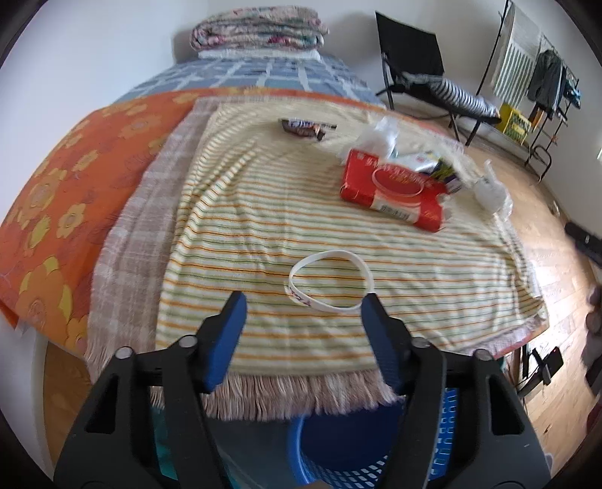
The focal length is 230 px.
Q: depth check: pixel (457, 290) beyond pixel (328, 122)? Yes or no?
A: No.
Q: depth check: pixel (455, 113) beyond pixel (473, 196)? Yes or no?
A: Yes.
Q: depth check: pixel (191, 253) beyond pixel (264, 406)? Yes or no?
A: Yes.
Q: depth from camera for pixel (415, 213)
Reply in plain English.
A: 251 millimetres or so.
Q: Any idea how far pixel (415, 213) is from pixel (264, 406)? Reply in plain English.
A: Estimated: 251 millimetres.
